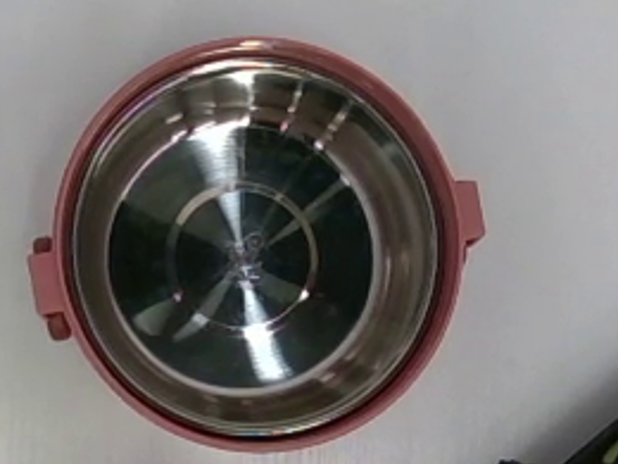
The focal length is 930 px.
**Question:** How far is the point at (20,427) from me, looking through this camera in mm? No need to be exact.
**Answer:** 362 mm from the camera.

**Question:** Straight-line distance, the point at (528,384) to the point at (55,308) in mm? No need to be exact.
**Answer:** That's roughly 208 mm.

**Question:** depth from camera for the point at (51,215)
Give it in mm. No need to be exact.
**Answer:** It's roughly 375 mm from the lens.

